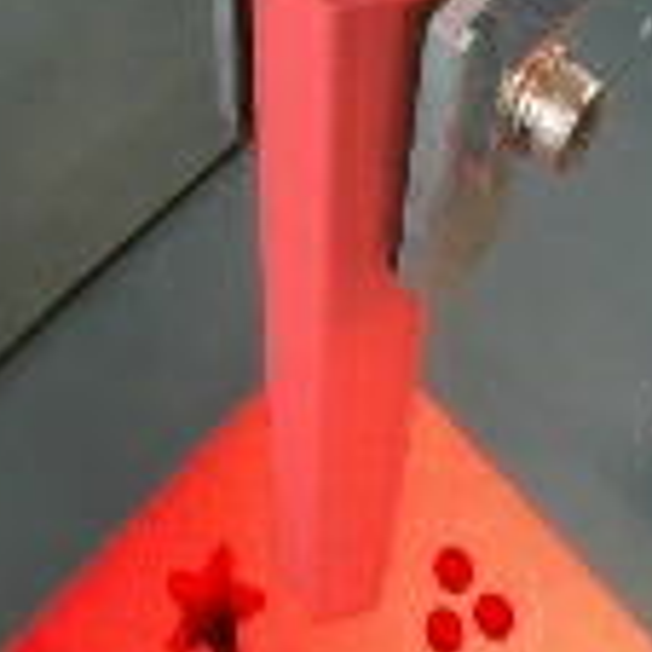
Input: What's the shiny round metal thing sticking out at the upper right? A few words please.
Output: A bolt or screw head
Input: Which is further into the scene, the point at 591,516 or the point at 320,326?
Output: the point at 591,516
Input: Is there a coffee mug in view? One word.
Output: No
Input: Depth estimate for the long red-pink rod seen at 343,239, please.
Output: about 15 centimetres
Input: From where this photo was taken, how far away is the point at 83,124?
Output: about 45 centimetres
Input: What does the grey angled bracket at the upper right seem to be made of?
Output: It looks like it's made of metal.
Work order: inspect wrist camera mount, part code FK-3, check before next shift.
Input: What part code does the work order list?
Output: The work order lists part code FK-3.
